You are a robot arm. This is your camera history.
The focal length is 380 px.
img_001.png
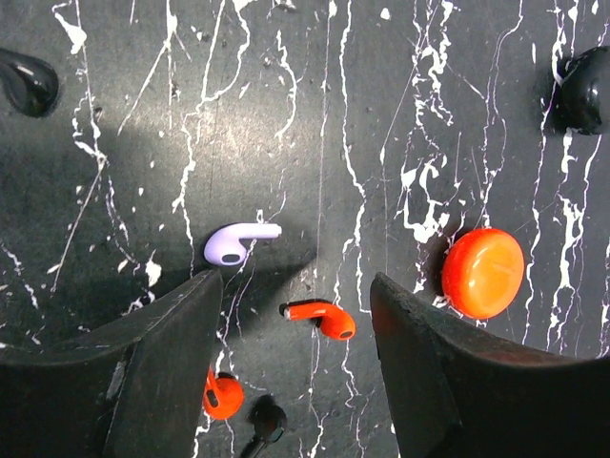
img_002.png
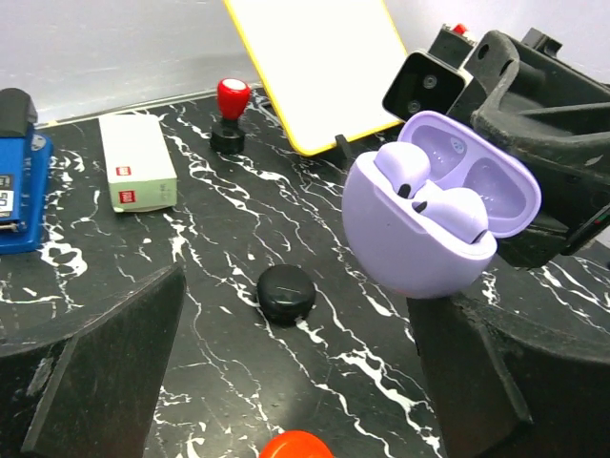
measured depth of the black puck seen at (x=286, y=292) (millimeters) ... 293
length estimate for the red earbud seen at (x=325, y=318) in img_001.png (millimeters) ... 32
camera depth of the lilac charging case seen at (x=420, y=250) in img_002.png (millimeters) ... 101
